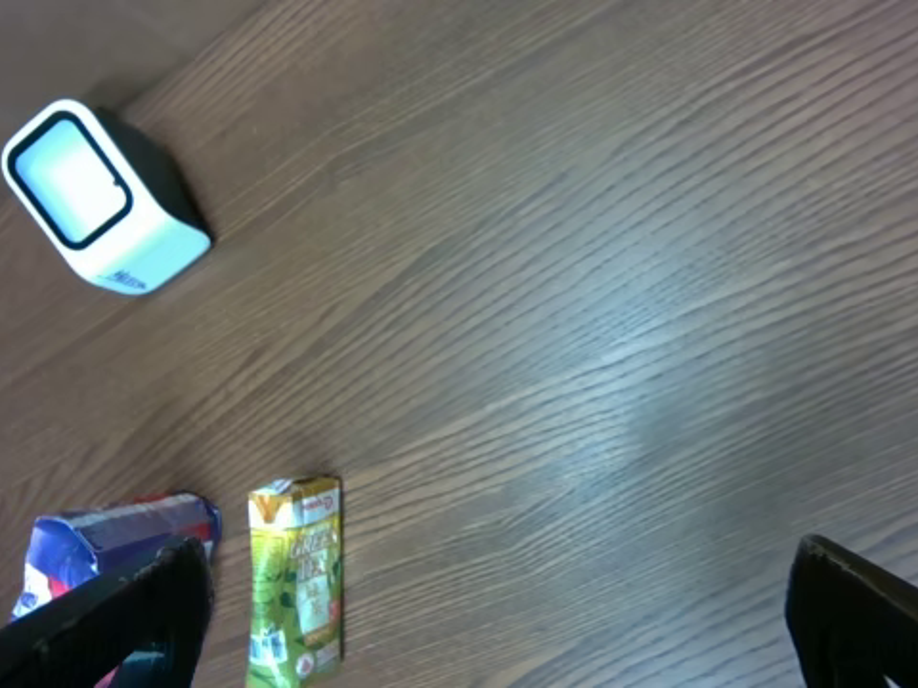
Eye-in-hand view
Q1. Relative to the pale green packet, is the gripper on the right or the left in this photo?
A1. right

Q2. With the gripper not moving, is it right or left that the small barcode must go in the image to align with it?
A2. right

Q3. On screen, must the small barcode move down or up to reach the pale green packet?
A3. up

